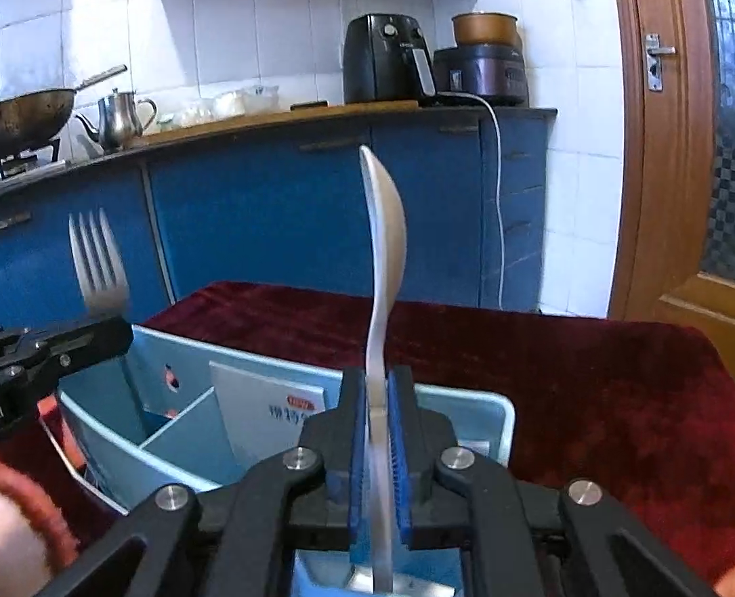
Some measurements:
Query: how far behind pixel (108, 141), depth-wise, is pixel (620, 206)?
Result: 31.4 cm
Query: What distance is pixel (286, 158) from the camera at?
Result: 73.2 cm
Query: Pixel (706, 164) closer than 180 cm to the lens?
Result: yes
Query: Need the closer of pixel (639, 501) and pixel (124, 59) to the camera.
Result: pixel (639, 501)
Query: Between pixel (620, 206) and pixel (124, 59), what's the distance?
Result: 156.0 cm
Query: Any idea how far pixel (639, 501) is from pixel (87, 26)?
Result: 135.8 cm
Query: Let me know the depth of pixel (87, 26).
Result: 74.2 cm
